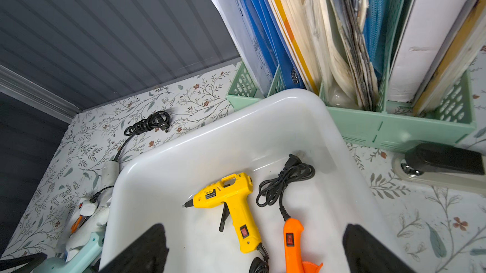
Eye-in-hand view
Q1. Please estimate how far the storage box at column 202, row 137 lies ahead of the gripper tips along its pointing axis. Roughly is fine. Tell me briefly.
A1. About 172 mm.

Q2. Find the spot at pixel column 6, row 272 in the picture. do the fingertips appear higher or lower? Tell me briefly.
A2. The fingertips are higher in the picture.

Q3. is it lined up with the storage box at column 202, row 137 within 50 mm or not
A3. no

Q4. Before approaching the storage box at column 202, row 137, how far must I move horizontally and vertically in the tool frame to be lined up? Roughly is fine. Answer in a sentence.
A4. The gripper should go 83 mm to the left and 44 mm down.

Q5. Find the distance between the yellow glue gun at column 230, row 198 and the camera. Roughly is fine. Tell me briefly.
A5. Estimated at 309 mm.

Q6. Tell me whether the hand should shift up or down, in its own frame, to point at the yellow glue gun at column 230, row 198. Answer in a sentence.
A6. You'd move down.

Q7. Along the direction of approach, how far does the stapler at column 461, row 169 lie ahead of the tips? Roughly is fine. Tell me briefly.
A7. Approximately 111 mm.

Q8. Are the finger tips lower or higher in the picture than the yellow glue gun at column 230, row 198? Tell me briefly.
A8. In the picture, the finger tips appear lower than the yellow glue gun at column 230, row 198.

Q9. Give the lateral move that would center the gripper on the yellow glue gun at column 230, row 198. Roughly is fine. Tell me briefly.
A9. Estimate: 47 mm to the left.

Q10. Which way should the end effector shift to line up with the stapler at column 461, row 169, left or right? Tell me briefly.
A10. Right!

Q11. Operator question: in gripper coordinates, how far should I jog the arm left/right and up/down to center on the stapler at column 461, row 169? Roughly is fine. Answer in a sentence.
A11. Aligning the claw with the stapler at column 461, row 169 in the gripper frame takes 233 mm to the right and 48 mm down.

